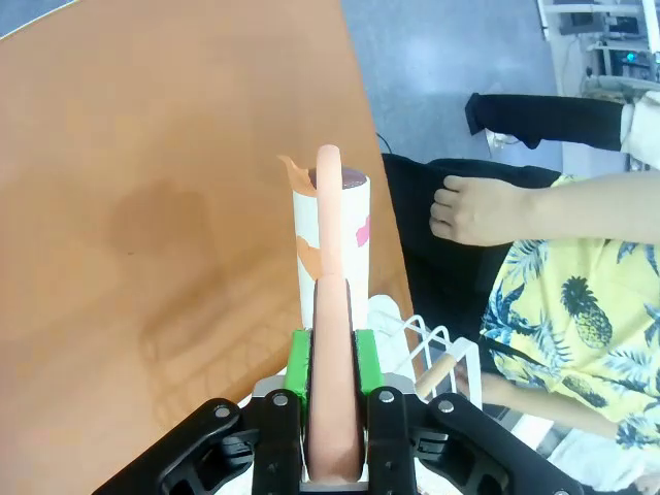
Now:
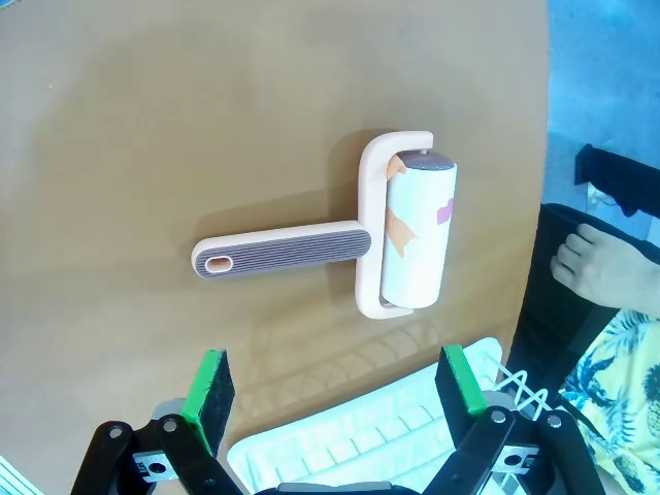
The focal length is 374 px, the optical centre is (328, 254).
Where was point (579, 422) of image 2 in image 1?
[513, 357]
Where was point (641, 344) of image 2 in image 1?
[547, 264]
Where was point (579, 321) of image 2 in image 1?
[476, 262]
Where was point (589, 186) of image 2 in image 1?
[487, 132]
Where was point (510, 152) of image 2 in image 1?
[326, 125]
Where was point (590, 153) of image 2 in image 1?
[478, 101]
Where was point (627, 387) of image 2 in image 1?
[547, 308]
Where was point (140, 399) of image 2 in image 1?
[69, 439]
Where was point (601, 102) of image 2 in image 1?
[477, 50]
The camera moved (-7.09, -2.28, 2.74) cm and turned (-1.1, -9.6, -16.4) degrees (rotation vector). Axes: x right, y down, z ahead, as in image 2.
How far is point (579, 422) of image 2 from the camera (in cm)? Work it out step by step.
Match in image 1: (513, 357)
Lens distortion: too large to triangulate
Depth ≈ 42.8 cm
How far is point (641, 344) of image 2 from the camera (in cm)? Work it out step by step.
Match in image 1: (547, 264)
Lens distortion: too large to triangulate
Depth ≈ 36.0 cm
